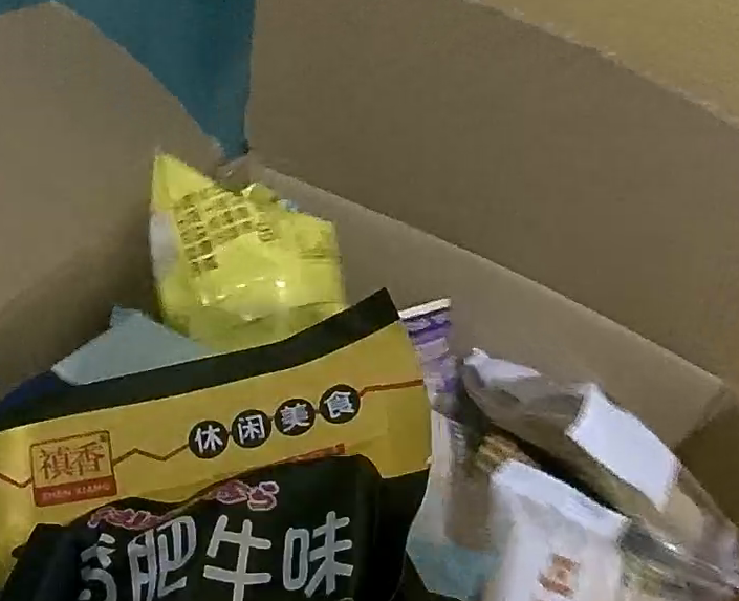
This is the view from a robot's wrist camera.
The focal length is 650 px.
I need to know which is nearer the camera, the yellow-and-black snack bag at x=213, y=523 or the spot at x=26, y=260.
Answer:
The yellow-and-black snack bag at x=213, y=523.
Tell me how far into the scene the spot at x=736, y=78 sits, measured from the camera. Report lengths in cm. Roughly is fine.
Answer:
21 centimeters.
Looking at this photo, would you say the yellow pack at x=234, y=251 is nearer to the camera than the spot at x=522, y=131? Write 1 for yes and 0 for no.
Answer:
1
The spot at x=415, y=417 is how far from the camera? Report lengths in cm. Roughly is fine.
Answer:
13 centimeters.
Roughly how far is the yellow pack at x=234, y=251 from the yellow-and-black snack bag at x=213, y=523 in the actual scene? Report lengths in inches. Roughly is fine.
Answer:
5 inches.
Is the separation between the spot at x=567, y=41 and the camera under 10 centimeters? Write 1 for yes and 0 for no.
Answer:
0
